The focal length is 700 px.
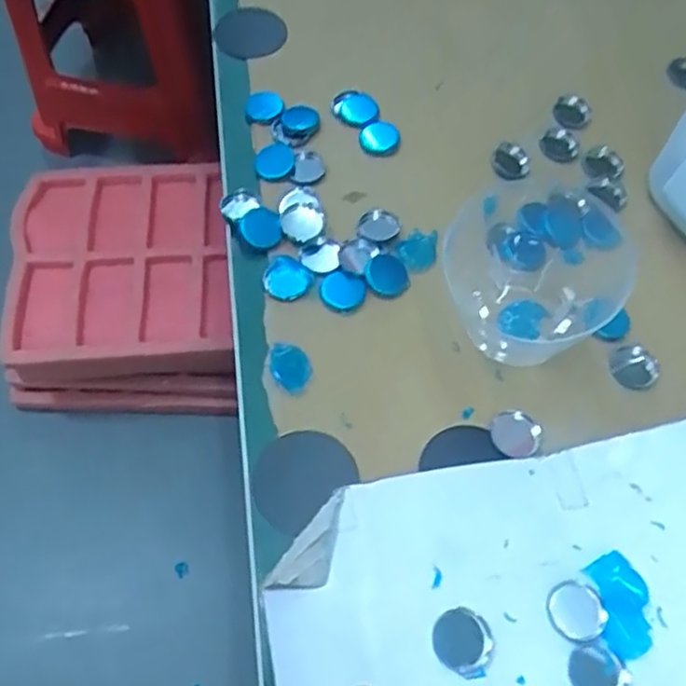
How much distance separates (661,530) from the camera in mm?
248

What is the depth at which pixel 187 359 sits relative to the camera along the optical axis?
0.936 m

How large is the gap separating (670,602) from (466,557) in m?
0.073

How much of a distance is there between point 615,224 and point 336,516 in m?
0.186

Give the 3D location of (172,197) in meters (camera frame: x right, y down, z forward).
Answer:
(-0.244, -0.209, 1.001)

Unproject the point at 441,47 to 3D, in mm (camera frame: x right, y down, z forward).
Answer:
(58, -174, 411)

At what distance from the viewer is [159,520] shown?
1.020 meters

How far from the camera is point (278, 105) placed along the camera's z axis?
13.36 inches

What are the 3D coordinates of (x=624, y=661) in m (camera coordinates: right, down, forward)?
(0.092, 0.104, 0.227)

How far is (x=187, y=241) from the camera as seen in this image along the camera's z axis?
967mm

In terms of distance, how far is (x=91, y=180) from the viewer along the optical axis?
39.95 inches

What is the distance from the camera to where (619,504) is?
0.252 m

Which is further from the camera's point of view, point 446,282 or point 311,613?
point 446,282

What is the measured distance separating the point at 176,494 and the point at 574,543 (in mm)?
846

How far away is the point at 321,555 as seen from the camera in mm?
229

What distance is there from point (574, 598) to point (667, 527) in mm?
45

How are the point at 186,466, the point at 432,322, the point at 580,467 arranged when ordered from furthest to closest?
the point at 186,466
the point at 432,322
the point at 580,467

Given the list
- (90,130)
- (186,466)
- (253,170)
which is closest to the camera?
(253,170)

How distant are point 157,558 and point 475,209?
85.0 cm

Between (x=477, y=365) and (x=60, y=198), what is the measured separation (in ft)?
2.856

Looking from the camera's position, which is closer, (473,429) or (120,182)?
(473,429)

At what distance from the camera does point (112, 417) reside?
1025 mm
